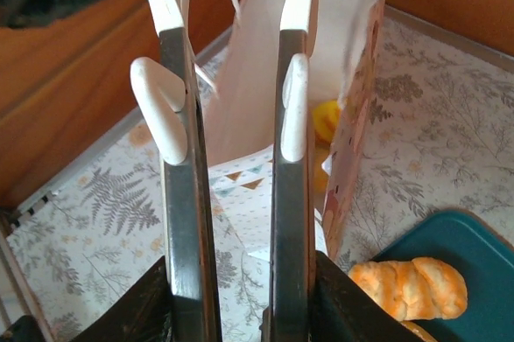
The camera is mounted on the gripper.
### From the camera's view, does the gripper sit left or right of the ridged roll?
left

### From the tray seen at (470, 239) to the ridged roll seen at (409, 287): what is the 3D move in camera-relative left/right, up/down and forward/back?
0.096 meters left / 0.035 meters down / 0.049 meters back

